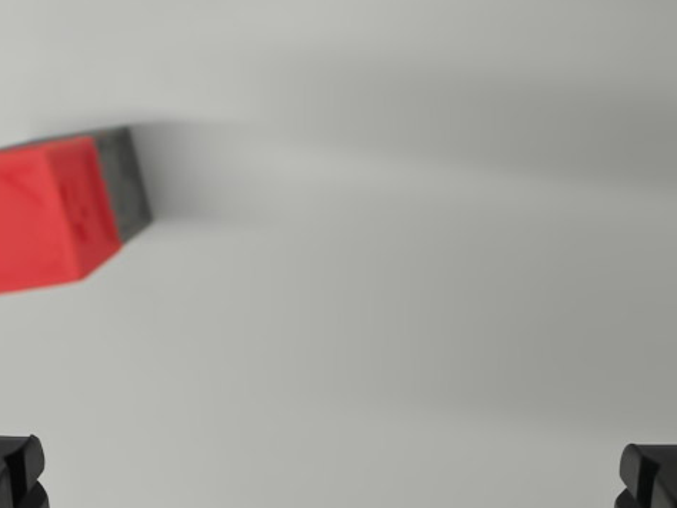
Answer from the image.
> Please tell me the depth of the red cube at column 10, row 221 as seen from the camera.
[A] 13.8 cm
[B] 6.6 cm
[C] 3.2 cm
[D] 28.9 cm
D
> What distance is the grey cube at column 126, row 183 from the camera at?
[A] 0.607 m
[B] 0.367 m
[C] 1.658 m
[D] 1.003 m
B
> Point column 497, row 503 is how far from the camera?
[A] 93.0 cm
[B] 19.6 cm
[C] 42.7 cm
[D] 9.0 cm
C
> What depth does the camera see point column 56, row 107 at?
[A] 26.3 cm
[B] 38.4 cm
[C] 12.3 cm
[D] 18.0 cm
B
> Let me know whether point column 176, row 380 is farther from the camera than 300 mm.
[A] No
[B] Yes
B
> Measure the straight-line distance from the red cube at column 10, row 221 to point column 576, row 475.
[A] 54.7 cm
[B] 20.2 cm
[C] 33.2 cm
C
